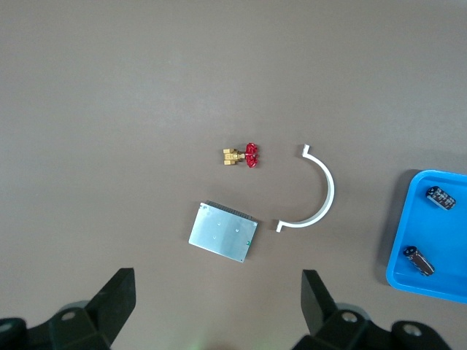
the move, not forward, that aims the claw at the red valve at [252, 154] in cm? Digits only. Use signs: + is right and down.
(4.3, -7.3)
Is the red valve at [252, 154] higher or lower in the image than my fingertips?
higher
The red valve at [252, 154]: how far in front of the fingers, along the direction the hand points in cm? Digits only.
42.7
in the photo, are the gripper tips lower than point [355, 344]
no
